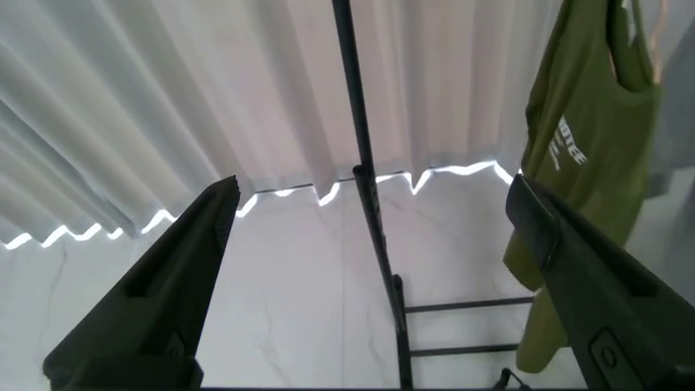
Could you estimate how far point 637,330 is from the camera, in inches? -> 4.7
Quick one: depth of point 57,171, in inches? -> 54.7
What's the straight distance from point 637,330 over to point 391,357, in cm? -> 108.2
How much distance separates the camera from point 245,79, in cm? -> 122.9
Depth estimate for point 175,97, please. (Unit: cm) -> 124.3
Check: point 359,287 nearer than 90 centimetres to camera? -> Nope
